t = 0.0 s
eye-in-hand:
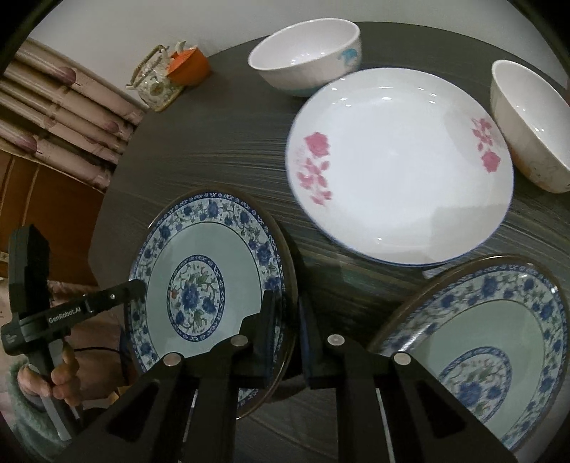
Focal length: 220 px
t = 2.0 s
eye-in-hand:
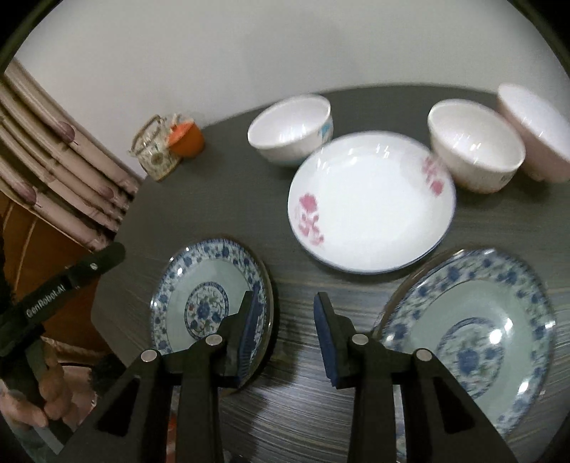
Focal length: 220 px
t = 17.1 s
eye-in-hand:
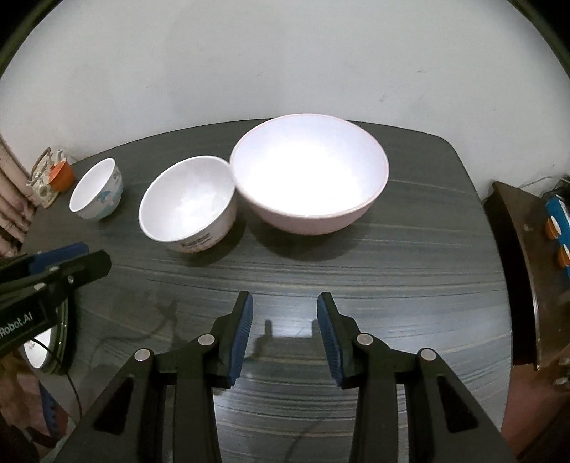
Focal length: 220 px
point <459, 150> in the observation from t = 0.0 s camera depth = 0.120m
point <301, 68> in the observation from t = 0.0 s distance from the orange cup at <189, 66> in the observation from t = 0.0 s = 0.299m
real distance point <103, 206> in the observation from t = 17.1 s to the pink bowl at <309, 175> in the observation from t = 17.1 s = 0.316m
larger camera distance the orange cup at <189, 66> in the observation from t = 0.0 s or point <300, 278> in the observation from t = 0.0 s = the orange cup at <189, 66> in the observation from t = 0.0 s
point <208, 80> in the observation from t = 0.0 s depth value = 0.318m
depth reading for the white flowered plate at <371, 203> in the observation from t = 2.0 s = 0.222m
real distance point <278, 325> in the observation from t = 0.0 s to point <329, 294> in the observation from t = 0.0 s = 0.046m
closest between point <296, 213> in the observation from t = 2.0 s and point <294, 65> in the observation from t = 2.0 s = point <296, 213> in the observation from t = 2.0 s
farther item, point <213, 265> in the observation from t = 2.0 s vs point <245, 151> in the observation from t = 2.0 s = point <245, 151> in the observation from t = 2.0 s
